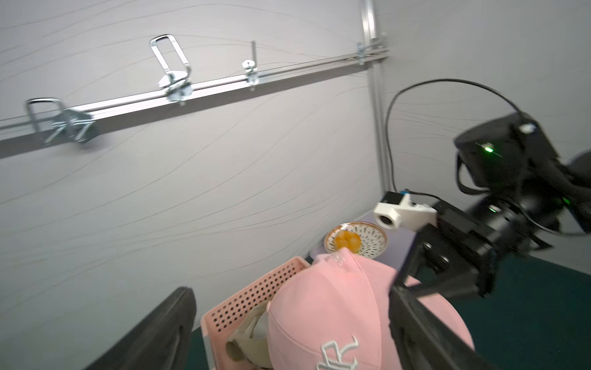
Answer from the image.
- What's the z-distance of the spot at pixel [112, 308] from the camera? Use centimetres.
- Around 51.8 cm
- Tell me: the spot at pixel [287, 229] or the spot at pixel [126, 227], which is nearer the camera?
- The spot at pixel [126, 227]
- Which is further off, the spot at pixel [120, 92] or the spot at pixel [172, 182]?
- The spot at pixel [172, 182]
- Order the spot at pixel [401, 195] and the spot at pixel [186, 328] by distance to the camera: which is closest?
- The spot at pixel [186, 328]
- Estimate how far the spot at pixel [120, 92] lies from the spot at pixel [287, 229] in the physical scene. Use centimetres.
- Around 55.9 cm
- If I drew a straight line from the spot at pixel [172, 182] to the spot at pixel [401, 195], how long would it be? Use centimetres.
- Around 50.9 cm
